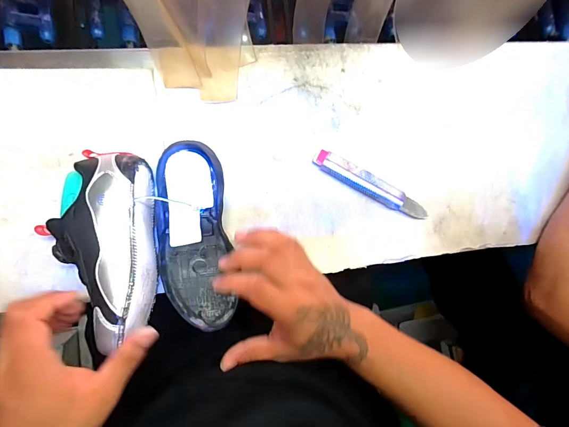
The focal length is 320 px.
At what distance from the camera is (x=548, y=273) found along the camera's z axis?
413 millimetres

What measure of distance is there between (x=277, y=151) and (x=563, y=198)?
399mm

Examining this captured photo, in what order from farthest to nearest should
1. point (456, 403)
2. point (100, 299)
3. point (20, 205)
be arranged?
point (20, 205) → point (456, 403) → point (100, 299)

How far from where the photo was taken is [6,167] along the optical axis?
0.361m

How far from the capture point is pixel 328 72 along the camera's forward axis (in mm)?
425

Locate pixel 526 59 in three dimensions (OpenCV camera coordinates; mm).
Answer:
(351, -223, 470)

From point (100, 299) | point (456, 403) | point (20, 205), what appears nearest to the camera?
point (100, 299)

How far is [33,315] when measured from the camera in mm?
255

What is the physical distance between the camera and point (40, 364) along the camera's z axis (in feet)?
0.815

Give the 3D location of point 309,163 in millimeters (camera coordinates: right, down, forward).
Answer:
(32, -64, 412)

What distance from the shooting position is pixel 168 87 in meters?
0.390

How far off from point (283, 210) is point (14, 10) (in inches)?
16.79

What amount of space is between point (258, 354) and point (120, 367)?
0.415 feet

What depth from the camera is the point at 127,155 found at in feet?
1.113

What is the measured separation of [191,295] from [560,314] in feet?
1.437

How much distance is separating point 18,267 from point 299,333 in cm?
31.2

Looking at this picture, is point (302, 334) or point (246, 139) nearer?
point (302, 334)

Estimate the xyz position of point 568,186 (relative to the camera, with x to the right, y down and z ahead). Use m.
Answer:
(0.392, -0.037, 0.448)

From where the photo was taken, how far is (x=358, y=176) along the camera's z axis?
41.1 cm

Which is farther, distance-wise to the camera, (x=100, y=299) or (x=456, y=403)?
(x=456, y=403)

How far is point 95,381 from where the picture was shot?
270 mm

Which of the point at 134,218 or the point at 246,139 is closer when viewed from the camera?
the point at 134,218

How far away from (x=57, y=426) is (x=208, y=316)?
0.498 feet
